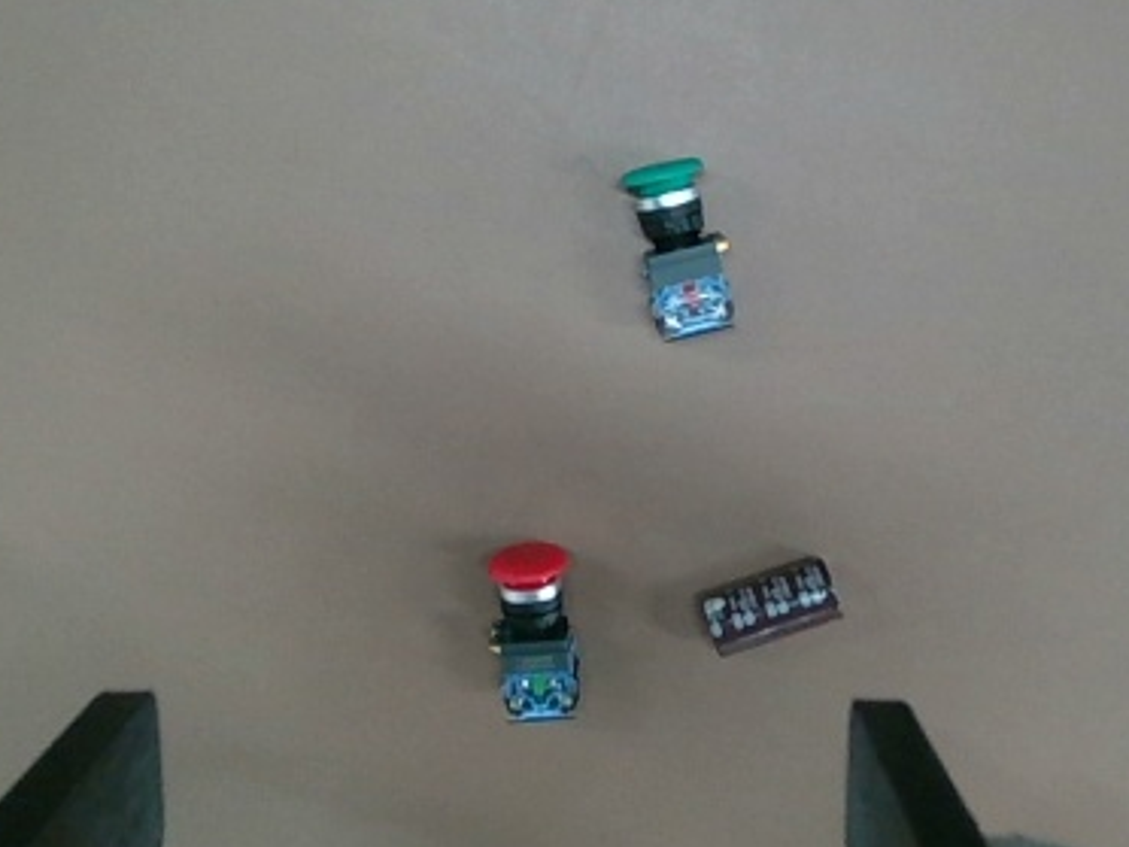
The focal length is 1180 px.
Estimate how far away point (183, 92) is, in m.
0.551
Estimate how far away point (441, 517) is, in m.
0.570
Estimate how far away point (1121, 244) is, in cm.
55.0
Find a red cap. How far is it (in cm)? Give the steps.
Location: (535, 563)
Edges: (490, 566), (569, 566)
Apparent size = 569 − 490 = 79 px
True size ≈ 3.7 cm
Depth = focal length × true size / apparent size = 1180 × 3.7 / 79 = 55.3 cm
